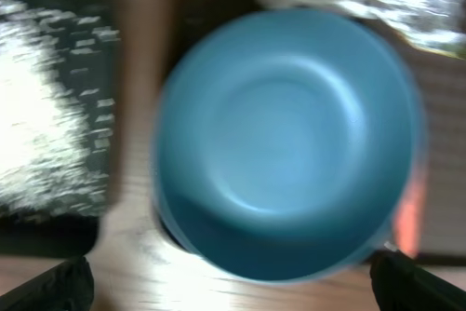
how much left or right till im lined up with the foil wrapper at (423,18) Right by 14.8 cm.
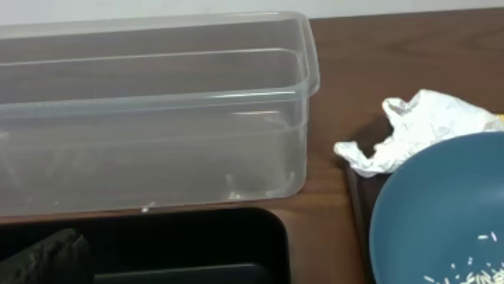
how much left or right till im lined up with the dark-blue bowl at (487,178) Right by 13.0 cm.
